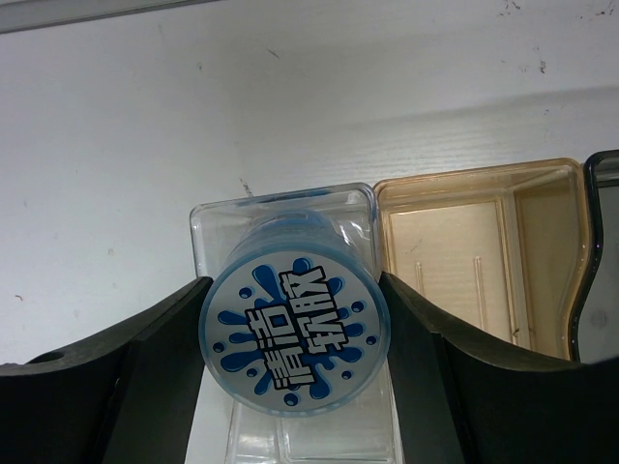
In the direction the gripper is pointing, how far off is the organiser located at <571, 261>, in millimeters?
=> 9 mm
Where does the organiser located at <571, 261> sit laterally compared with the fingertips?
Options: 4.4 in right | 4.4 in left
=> 4.4 in right
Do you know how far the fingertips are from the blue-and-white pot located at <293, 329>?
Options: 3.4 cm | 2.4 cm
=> 3.4 cm
